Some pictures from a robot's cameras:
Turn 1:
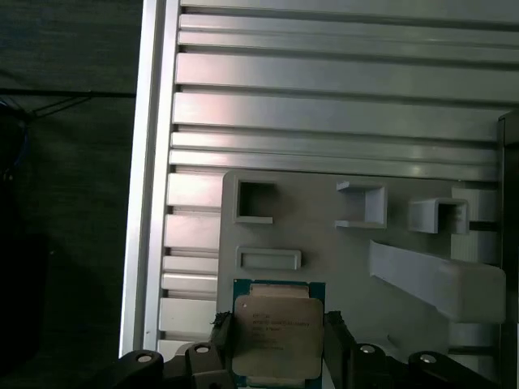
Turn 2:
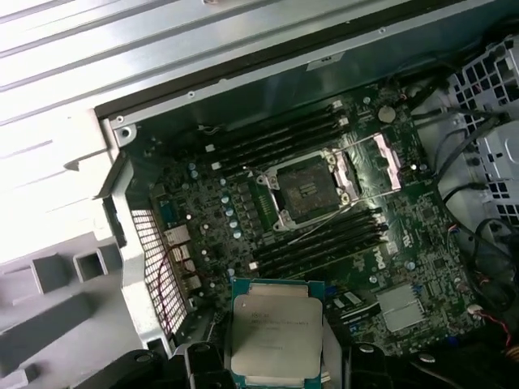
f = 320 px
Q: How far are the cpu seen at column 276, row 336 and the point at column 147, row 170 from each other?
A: 180 millimetres
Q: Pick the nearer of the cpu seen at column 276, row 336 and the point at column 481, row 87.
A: the cpu seen at column 276, row 336
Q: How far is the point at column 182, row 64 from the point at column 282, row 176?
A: 181 millimetres
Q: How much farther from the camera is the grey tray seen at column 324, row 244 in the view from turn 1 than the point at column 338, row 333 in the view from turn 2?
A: 173 millimetres
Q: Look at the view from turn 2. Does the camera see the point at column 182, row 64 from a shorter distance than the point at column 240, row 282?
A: no
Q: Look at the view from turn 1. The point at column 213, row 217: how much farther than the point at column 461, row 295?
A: 149 millimetres
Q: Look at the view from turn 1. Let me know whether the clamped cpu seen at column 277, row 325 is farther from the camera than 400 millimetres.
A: no
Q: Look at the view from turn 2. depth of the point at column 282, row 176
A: 360 millimetres
